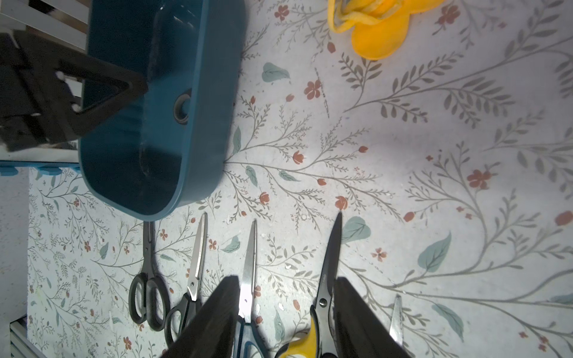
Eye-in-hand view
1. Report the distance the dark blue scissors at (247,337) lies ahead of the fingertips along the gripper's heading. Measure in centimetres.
5.4cm
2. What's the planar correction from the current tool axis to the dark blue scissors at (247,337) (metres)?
0.039m left and 0.149m down
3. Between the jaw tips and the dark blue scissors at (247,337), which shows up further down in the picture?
the dark blue scissors at (247,337)
